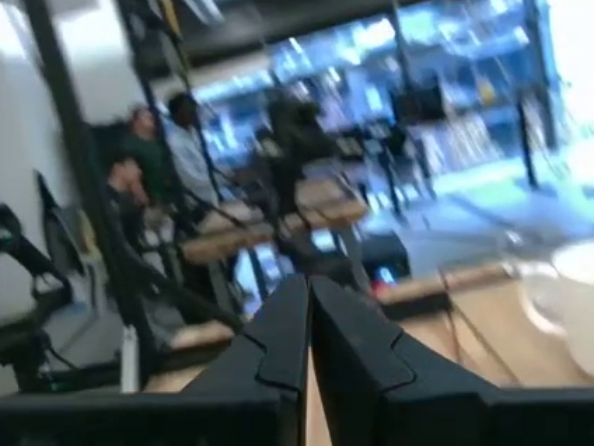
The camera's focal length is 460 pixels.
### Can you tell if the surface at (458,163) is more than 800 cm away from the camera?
no

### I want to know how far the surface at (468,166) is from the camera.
424.8 cm, roughly.

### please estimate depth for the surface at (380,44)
Its depth is about 406.7 cm.

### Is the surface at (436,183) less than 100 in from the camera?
no

